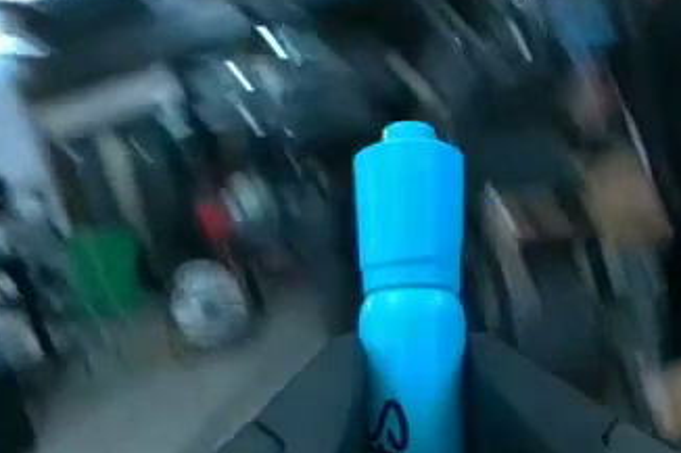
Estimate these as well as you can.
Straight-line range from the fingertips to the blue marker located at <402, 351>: 0.016 meters.
